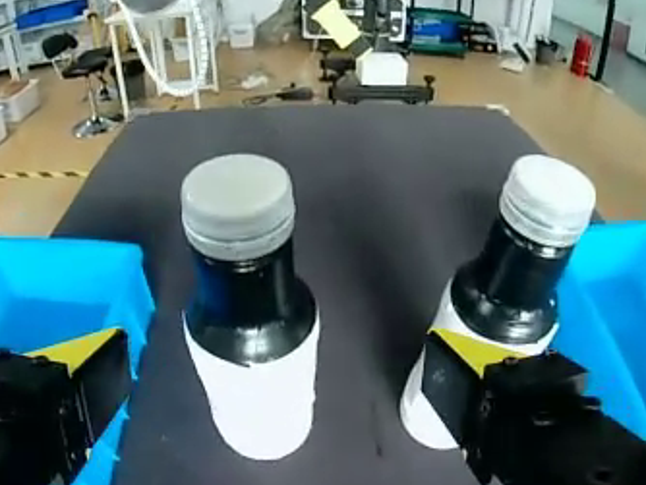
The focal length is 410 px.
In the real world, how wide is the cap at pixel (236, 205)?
38 mm.
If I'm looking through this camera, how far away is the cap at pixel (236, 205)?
131 mm.
